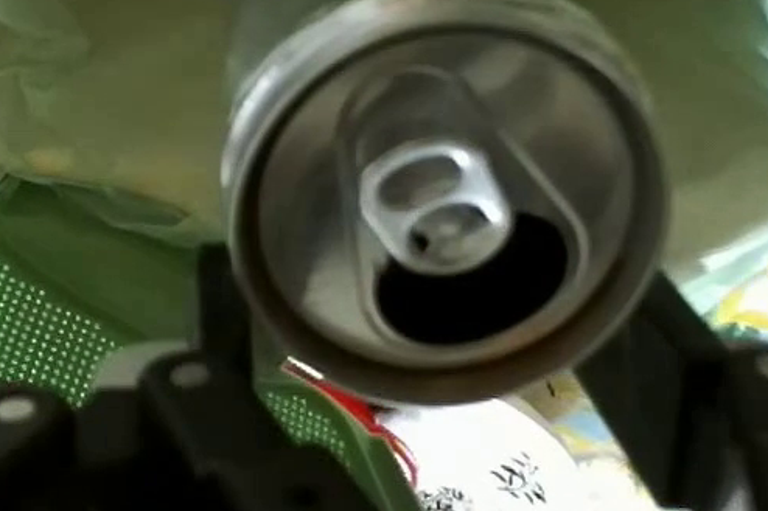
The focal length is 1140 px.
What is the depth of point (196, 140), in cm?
35.4
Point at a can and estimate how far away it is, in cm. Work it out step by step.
Location: (445, 191)
Opposite edges: (232, 114), (645, 114)
Span in the image = 645 - 232 = 413 px
Physical span: about 5.0 cm
Distance from the camera = focal length * physical span / span in the image = 1140 * 5.0 / 413 = 13.8 cm
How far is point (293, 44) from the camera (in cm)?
14.0
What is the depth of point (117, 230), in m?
0.366
